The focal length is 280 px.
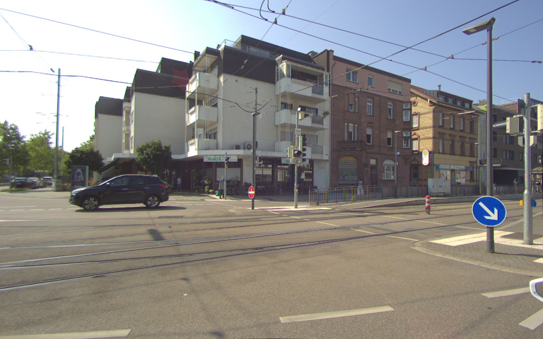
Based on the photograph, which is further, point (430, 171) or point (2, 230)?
point (430, 171)

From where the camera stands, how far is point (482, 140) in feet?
161

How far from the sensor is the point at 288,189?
2784 centimetres

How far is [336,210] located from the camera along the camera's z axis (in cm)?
1338

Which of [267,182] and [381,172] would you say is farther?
[381,172]

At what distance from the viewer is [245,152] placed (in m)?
22.9

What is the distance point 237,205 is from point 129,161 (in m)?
21.3

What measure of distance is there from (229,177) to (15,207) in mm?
14128

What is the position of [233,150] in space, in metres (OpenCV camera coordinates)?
(-3.30, -1.66, 22.82)

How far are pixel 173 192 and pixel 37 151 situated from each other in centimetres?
4297

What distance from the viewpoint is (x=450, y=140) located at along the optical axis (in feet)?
143

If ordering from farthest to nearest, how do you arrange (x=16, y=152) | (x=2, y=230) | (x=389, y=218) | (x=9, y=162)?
(x=16, y=152) → (x=9, y=162) → (x=389, y=218) → (x=2, y=230)

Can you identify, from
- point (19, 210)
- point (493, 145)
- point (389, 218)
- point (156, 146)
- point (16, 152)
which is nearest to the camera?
point (389, 218)

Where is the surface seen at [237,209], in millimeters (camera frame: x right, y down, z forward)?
(-1706, 1710, 13060)

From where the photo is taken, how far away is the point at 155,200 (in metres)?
14.3

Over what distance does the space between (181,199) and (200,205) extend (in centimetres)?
104

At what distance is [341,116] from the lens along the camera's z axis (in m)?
31.0

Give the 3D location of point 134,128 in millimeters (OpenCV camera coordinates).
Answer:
(-14574, -4292, 29258)

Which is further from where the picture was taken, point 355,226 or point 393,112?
point 393,112

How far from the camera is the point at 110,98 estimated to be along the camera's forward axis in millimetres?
40062

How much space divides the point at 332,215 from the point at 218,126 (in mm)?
15653

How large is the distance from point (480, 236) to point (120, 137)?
44.4m

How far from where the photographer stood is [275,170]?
86.4 feet
